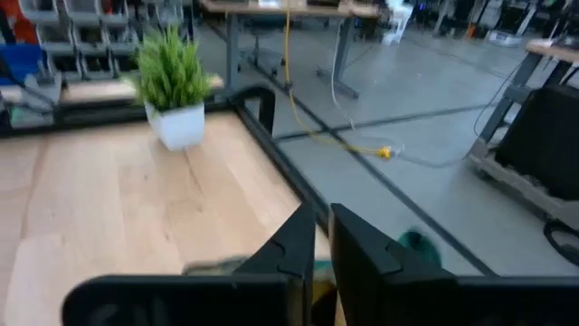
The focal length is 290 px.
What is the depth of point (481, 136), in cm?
227.5
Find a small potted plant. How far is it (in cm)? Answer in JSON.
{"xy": [172, 85], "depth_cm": 38.5}
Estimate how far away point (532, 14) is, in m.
4.899
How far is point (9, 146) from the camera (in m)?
0.407
